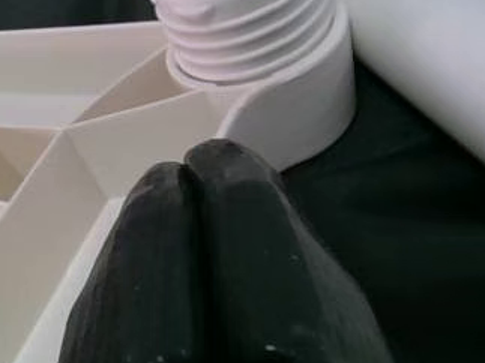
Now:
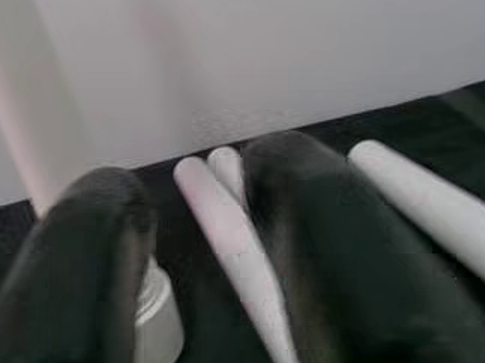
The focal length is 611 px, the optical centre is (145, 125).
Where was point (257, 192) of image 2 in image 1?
on the gripper
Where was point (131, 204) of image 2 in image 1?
on the gripper
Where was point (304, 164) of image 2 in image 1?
on the gripper
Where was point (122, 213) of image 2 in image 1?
on the gripper
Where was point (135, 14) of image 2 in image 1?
out of view
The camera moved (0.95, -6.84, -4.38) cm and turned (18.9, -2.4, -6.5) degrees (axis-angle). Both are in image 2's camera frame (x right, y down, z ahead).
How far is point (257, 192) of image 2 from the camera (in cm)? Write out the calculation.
Match in image 1: it moves with the camera, so can't triangulate
Depth ≈ 8.8 cm
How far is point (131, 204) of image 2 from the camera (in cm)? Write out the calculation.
Match in image 1: it moves with the camera, so can't triangulate
Depth ≈ 8.0 cm
